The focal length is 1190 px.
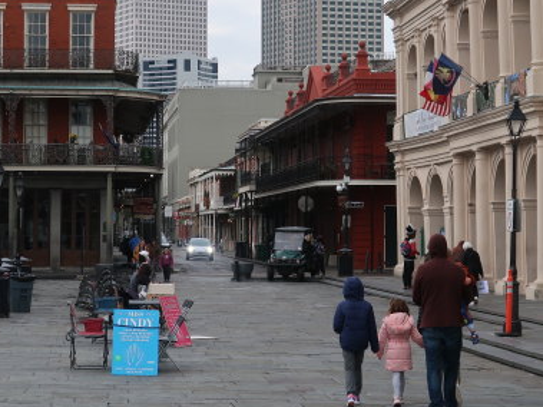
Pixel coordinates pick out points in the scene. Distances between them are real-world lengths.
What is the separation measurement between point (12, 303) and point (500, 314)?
11.0 m

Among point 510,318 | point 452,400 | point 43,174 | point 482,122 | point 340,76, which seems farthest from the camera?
point 340,76

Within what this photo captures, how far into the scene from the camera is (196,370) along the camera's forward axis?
16.4 m

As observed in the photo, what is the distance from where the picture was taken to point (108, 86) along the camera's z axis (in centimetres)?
4992

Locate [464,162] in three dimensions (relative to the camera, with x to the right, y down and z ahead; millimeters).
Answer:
(6363, -1348, 39445)

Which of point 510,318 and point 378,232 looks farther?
point 378,232

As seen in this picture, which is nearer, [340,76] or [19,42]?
[19,42]

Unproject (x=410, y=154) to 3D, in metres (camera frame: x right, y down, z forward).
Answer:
(5.40, -1.92, 46.50)

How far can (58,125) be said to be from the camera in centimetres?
4995

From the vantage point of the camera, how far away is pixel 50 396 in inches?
536

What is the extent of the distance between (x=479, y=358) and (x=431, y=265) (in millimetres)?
6817

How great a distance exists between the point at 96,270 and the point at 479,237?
39.8ft

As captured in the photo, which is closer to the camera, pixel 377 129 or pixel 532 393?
pixel 532 393

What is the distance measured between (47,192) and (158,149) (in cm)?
488

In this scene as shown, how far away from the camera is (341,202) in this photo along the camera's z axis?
4990 cm

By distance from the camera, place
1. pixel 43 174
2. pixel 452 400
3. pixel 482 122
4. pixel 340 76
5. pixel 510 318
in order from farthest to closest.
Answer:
pixel 340 76, pixel 43 174, pixel 482 122, pixel 510 318, pixel 452 400

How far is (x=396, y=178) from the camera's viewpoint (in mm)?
49963

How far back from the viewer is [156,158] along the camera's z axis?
4960 centimetres

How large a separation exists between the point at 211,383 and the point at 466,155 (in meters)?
25.4

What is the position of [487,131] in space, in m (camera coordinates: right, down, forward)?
(6.49, -2.18, 35.98)

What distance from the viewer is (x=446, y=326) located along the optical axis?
12514 millimetres

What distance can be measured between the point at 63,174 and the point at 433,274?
37.2m

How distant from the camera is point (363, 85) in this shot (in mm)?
55241
